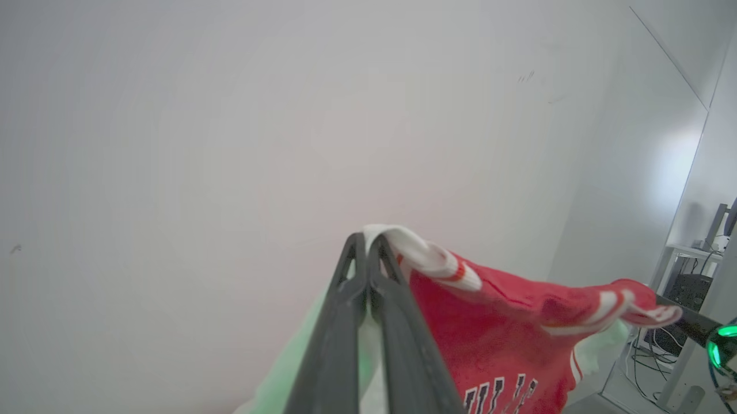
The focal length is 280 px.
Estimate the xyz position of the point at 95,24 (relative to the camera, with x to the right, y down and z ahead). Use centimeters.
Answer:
(-24.0, -15.1, 23.8)

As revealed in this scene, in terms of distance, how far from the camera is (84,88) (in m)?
0.237

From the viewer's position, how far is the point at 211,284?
0.312 metres

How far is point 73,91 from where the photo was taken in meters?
0.239

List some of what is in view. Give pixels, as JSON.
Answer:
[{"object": "red garment", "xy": [495, 327]}]

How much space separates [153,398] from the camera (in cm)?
27.2

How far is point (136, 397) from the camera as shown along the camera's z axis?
0.876 feet

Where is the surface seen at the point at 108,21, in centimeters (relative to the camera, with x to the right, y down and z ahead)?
(-22.7, -15.2, 23.7)

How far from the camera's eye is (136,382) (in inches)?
10.60

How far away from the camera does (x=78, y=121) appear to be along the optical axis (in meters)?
0.232

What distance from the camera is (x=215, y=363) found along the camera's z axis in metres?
0.295
